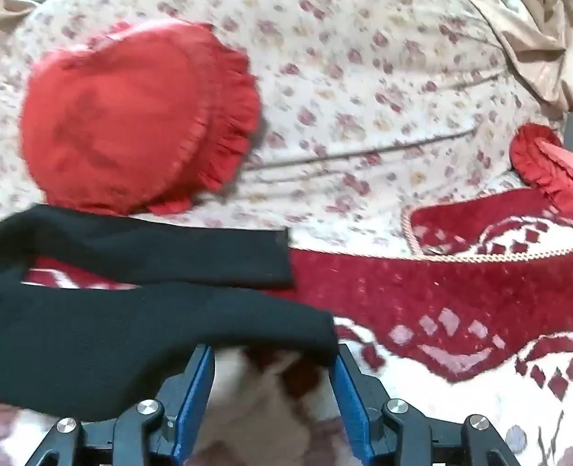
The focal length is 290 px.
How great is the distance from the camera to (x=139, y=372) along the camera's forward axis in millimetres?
126

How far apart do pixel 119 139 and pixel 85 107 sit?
86mm

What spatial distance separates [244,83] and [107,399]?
0.39 m

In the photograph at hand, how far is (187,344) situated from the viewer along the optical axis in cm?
13.0

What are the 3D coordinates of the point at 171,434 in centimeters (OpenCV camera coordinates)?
(-3.2, 5.5, 6.0)

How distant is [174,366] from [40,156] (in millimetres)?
434

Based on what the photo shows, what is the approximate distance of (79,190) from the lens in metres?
0.33

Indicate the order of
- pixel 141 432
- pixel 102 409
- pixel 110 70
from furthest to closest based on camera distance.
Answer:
1. pixel 110 70
2. pixel 102 409
3. pixel 141 432

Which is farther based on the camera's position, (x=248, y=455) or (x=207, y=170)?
(x=207, y=170)

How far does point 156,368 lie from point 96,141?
1.085 ft

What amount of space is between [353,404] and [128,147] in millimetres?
369

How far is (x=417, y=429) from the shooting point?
0.197 feet

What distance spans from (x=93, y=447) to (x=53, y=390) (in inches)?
4.61

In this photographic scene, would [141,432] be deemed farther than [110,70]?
No

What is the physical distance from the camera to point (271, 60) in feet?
1.32

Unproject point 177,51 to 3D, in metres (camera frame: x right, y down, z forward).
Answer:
(-0.133, -0.243, 0.300)

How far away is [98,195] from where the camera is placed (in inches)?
13.09

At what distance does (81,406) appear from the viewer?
11.2cm

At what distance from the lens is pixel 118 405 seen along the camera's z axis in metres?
0.12

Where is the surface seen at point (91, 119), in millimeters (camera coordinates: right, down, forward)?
(-260, -170, 308)

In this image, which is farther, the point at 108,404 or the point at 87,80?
the point at 87,80

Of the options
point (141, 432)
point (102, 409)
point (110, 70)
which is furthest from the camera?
point (110, 70)

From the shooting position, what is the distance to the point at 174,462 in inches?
2.11
